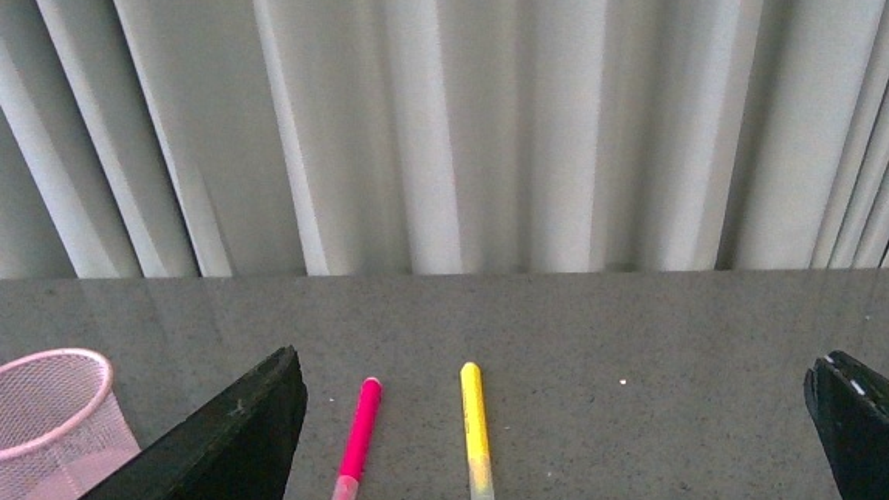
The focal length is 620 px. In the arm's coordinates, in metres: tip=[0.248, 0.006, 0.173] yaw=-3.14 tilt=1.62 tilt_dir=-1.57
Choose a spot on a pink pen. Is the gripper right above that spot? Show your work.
Pink pen: at (353, 452)
Spot straight below the gripper: below the picture
Offset right in the picture ≈ -0.118 m
Offset up in the picture ≈ 0.239 m
Picture right, in the arm's axes = (cos(yaw), sin(yaw)) = (cos(-3.14), sin(-3.14)) = (-1.000, -0.002)
Picture up, in the arm's axes = (-sin(yaw), cos(yaw)) = (0.002, -1.000)
Move = offset right × picture right + offset up × picture up = -0.118 × (-1.000, -0.002) + 0.239 × (0.002, -1.000) = (0.118, -0.239) m
New position = tip + move = (0.248, 0.006) + (0.118, -0.239) = (0.366, -0.233) m
Distance to move = √(0.118² + (-0.239)²) = 0.267 m
Lined up (within 0.02 m)? 0.267 ≥ 0.02, so no
